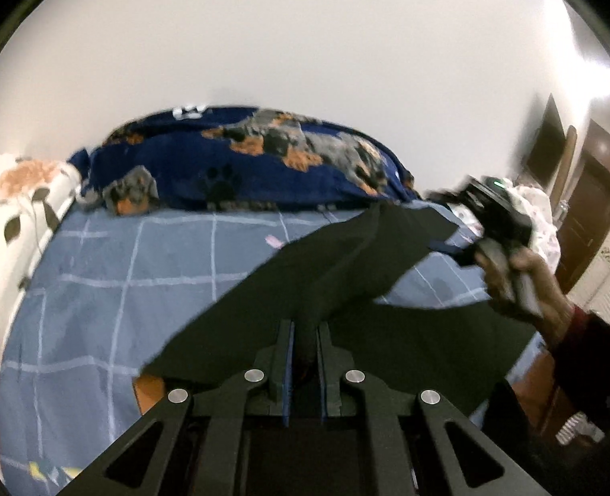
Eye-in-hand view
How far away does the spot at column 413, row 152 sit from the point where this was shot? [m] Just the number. 0.751
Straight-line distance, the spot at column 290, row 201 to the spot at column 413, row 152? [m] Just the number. 0.550
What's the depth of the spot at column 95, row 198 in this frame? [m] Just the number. 0.333
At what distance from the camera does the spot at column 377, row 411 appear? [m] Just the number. 0.059
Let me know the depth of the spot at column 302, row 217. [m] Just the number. 0.484
